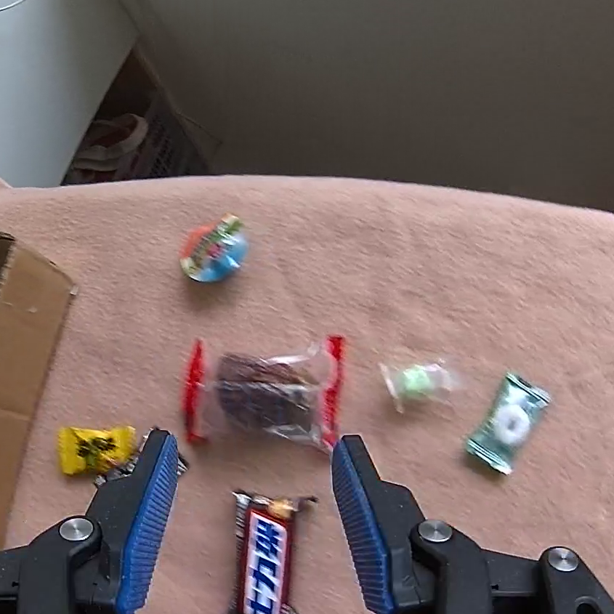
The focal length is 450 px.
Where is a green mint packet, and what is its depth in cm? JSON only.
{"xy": [507, 423], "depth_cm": 18.4}
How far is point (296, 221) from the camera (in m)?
0.256
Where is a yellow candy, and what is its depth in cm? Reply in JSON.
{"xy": [93, 448], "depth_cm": 23.9}
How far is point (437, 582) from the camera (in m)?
0.065
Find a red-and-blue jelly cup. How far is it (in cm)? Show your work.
Pixel: (216, 249)
Endpoints: (181, 267), (247, 237)
Apparent span = sqrt((247 - 181)^2 + (267 - 237)^2) = 72 px
True span: about 4.2 cm
Distance = focal length * true span / apparent span = 450 * 4.2 / 72 = 26.2 cm
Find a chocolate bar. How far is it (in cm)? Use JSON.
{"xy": [265, 569], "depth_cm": 18.4}
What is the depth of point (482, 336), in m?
0.205
